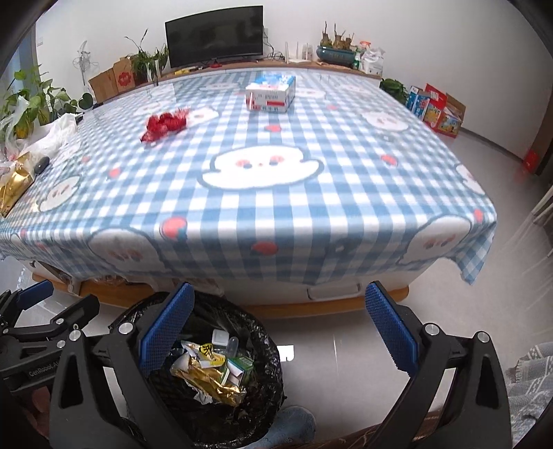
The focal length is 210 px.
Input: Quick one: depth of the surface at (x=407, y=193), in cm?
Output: 19.9 cm.
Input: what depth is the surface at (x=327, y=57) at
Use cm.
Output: 118.4 cm.
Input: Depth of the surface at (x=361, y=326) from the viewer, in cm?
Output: 53.9 cm.
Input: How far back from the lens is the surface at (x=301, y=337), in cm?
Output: 52.5 cm.
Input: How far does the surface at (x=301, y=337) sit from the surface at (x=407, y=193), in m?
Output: 0.480 m.
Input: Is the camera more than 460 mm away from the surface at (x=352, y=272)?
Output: No.
